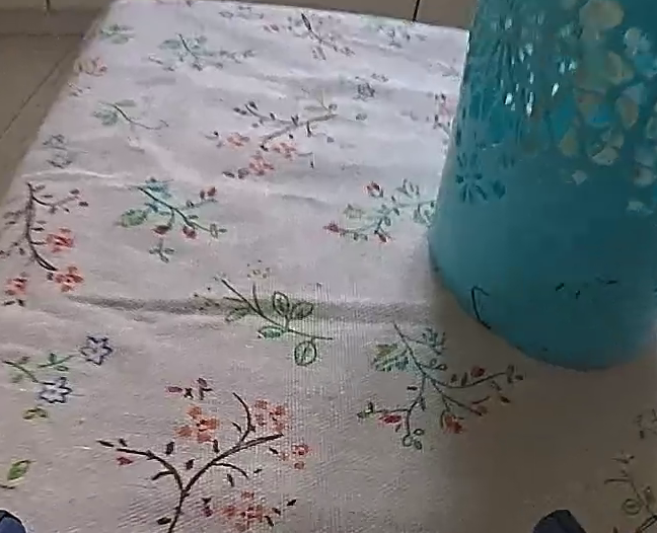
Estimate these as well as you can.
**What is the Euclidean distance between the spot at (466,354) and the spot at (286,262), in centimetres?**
That's roughly 6.9 centimetres.

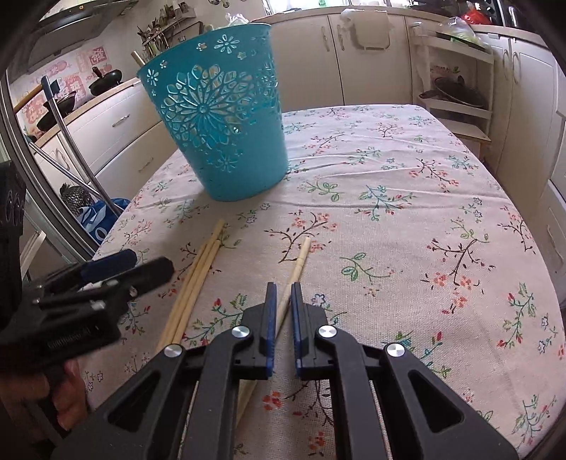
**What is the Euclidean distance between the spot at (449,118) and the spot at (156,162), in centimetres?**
That's roughly 163.7 centimetres.

